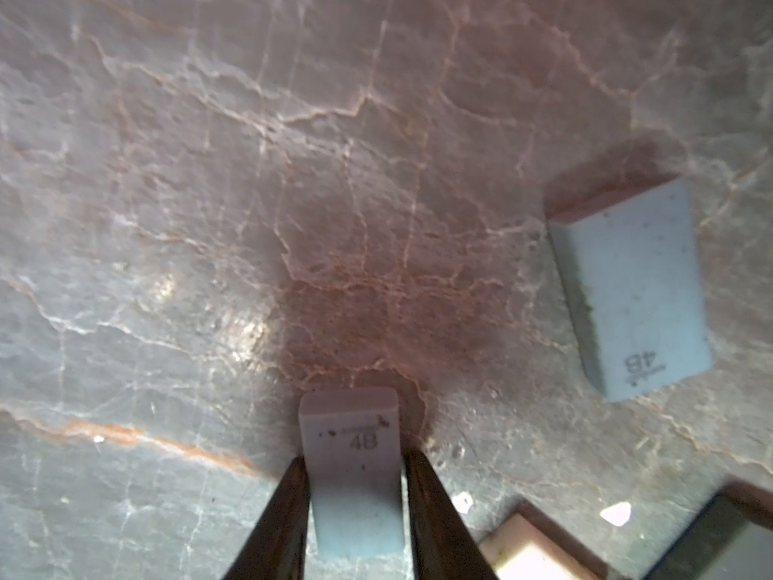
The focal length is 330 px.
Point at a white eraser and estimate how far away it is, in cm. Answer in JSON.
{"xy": [521, 554], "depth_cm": 9.3}
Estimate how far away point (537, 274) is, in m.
0.082
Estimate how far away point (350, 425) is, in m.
0.081
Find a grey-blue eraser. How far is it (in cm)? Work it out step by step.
Location: (623, 240)
Edges: (614, 192), (663, 386)
Size in pixels = √((663 - 614)² + (386 - 192)²) = 200 px
Physical size ≈ 4.5 cm
Distance = focal length × physical size / size in pixels = 330 × 4.5 / 200 = 7.4 cm
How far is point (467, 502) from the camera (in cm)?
10.0
